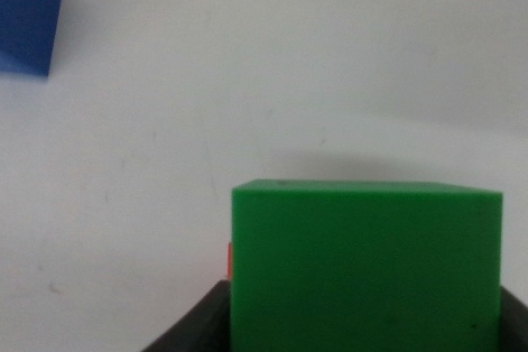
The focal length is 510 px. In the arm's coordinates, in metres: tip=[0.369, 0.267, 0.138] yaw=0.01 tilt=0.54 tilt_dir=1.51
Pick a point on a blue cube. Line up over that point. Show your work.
Blue cube: at (12, 14)
Spot straight below the gripper: (348, 328)
Error right in the picture ≈ -0.138 m
Error up in the picture ≈ 0.126 m
Picture right, in the arm's axes = (cos(yaw), sin(yaw)) = (cos(0.01), sin(0.01)) = (1.000, 0.010)
Picture up, in the arm's axes = (-sin(yaw), cos(yaw)) = (-0.010, 1.000)
Move = error right × picture right + error up × picture up = -0.138 × (1.000, 0.010) + 0.126 × (-0.010, 1.000) = (-0.139, 0.125) m
New position = tip + move = (0.369, 0.267) + (-0.139, 0.125) = (0.230, 0.392) m
Length of the move = √((-0.139)² + 0.125²) = 0.187 m
Lined up before the move (within 0.02 m)? 0.187 ≥ 0.02, so no
